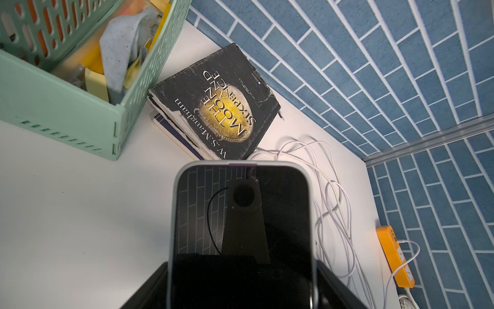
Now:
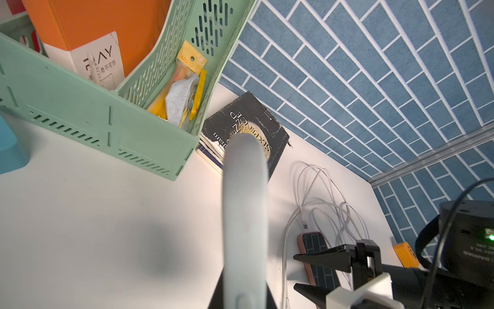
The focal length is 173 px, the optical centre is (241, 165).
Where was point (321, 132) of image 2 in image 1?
[320, 103]
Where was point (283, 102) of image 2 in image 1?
[278, 61]
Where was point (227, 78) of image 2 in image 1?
[207, 22]
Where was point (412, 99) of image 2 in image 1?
[434, 69]
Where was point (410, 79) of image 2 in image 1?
[438, 41]
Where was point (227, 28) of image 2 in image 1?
out of view
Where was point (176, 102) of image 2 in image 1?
[117, 50]
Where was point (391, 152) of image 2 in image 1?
[394, 131]
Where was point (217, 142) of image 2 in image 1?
[178, 112]
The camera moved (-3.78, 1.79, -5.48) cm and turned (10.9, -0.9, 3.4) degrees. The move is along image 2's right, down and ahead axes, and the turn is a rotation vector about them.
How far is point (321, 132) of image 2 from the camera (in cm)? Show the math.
In image 1: (320, 103)
Lens distortion: small
Corrected for the turn = (320, 103) rotated by (-10.9, 0.9, -3.4) degrees = (317, 133)
Shift in x = 317 - 321 = -4 px, too small to triangulate
Estimated depth: about 55.9 cm
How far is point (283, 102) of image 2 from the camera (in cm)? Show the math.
In image 1: (278, 61)
Lens distortion: small, but non-square pixels can throw off triangulation
Estimated depth: about 48.2 cm
